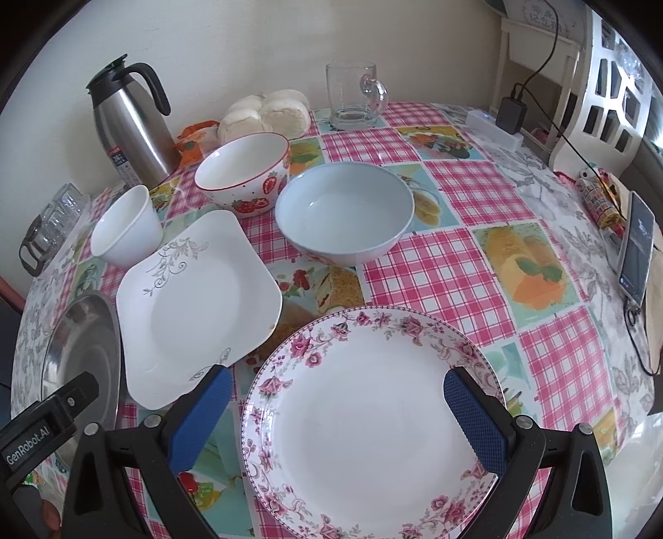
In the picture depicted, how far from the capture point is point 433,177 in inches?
11.21

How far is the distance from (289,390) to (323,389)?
2.5 cm

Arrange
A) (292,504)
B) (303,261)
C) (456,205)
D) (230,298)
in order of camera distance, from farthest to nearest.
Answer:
(456,205) > (303,261) > (230,298) > (292,504)

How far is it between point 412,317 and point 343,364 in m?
0.061

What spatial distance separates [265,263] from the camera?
241 millimetres

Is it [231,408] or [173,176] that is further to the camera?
[173,176]

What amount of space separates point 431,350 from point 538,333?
4.67 inches

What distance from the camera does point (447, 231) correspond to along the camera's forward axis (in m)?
0.243

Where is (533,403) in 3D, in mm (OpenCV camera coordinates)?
(168, 95, 153)

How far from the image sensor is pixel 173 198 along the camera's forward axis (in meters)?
0.322

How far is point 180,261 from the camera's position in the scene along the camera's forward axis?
9.54 inches

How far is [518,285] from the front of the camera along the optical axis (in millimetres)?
206

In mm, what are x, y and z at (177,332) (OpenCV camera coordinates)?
(-151, 38, 207)

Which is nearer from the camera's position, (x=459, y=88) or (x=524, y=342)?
(x=524, y=342)

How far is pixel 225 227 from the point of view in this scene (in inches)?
9.32

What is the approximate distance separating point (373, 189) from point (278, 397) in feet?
0.648

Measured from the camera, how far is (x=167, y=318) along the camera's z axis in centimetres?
21.5

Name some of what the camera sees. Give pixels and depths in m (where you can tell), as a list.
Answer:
- glass mug (352, 95)
- round floral plate (369, 423): 0.162 m
- phone (636, 249)
- charger (512, 114): 0.278 m
- square white plate (195, 307): 0.218 m
